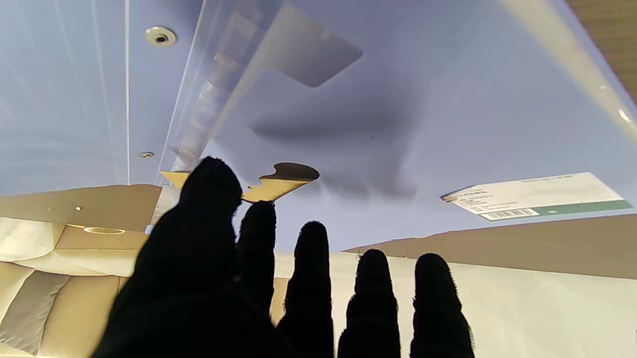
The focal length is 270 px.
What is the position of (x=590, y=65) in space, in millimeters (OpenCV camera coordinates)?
(107, -45, 101)

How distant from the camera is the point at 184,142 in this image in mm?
197

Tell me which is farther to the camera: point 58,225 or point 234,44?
point 58,225

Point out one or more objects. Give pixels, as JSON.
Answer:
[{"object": "clear pocket strip", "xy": [209, 99]}, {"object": "snap stud", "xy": [160, 36]}]

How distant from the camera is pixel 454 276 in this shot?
46.0 cm

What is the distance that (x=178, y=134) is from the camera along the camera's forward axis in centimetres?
18.8

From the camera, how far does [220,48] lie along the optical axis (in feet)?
0.38

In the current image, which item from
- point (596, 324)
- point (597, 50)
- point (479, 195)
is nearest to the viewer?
point (597, 50)

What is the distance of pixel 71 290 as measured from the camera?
0.72m

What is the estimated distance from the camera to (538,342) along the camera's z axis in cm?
39.1

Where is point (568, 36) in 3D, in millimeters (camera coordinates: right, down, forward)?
(90, -52, 93)

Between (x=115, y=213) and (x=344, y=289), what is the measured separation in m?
0.45

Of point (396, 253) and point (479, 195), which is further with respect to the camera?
point (396, 253)

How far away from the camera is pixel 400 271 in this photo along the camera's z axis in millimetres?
486

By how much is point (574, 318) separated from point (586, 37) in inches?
19.22

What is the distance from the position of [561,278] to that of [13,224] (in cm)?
136.0

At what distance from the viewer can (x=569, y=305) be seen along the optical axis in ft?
1.32

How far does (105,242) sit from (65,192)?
1.374 ft
